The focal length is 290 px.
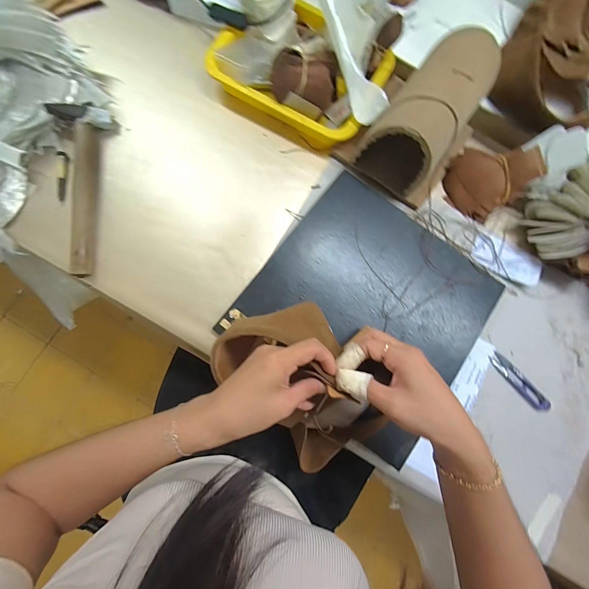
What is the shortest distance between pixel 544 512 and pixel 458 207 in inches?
17.67

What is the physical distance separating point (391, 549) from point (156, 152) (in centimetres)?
141.6

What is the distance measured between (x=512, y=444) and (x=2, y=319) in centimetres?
154.3

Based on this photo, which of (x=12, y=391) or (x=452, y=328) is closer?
(x=452, y=328)

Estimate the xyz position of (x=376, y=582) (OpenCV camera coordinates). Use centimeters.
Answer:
(29.1, 102.1, 104.2)

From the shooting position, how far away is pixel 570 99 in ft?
1.586

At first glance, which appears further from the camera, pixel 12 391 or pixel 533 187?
pixel 12 391

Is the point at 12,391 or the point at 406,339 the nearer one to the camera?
the point at 406,339

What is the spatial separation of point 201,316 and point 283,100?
336 mm

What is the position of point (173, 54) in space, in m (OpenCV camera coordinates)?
(-0.201, -0.400, 0.491)

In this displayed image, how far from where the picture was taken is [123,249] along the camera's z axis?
430 mm

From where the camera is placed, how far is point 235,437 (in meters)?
0.252

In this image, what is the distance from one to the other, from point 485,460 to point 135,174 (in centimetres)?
56.0

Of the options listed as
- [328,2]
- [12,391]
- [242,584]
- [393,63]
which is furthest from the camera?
[12,391]

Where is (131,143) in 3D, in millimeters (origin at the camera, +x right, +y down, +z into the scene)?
(-255, -237, 461)

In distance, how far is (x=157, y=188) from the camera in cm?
45.5

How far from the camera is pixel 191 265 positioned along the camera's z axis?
1.438 feet

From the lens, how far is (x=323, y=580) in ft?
0.711

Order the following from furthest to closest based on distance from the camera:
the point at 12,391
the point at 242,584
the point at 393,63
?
the point at 12,391 → the point at 393,63 → the point at 242,584

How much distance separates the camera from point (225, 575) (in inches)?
7.50

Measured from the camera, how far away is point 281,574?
20.7 centimetres

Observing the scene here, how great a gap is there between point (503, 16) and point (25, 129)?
0.763 metres

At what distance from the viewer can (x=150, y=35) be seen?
49.3 centimetres
